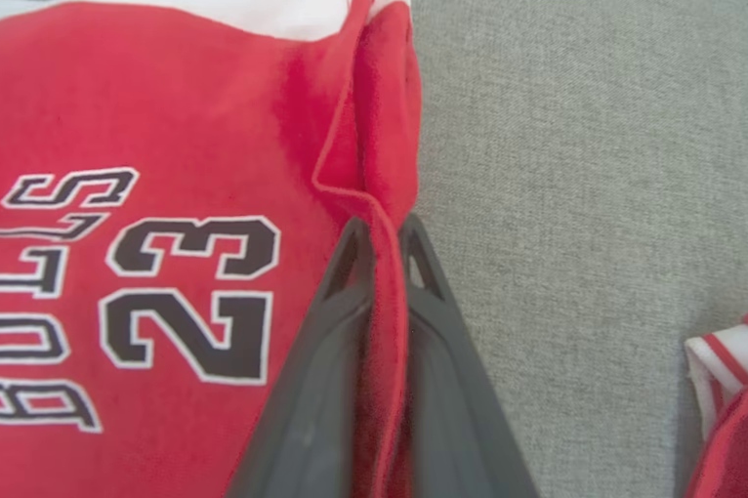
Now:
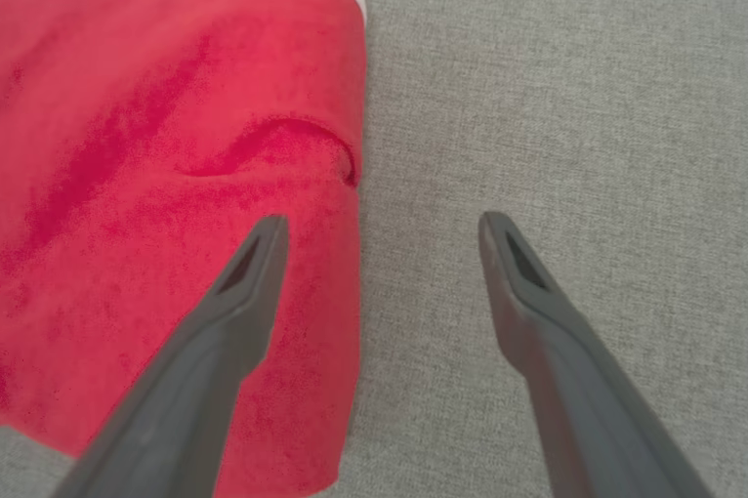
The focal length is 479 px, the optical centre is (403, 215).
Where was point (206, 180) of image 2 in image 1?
moved
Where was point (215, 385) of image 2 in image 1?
on the gripper
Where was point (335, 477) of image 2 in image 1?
out of view
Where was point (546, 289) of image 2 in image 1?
on the gripper
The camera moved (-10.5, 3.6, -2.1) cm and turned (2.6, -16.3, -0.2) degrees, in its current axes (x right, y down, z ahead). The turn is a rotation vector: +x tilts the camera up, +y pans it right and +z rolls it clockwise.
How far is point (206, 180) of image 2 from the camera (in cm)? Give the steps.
Match in image 1: it moved, so can't triangulate
Depth by eye ≈ 14.9 cm
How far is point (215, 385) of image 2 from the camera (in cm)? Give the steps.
Match in image 1: it moves with the camera, so can't triangulate
Depth by eye ≈ 7.0 cm
